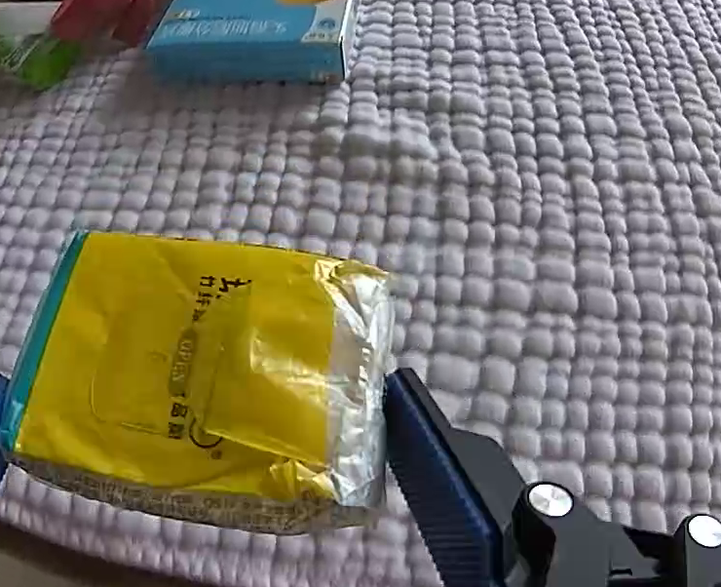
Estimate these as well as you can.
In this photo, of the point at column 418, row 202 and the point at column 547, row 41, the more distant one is the point at column 547, row 41.
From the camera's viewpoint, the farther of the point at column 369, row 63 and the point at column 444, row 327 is the point at column 369, row 63.
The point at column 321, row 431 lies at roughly 101 mm from the camera.
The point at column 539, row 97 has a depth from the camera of 226 mm.
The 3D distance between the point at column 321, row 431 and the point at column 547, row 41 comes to 213 mm.
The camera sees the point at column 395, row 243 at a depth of 196 mm.
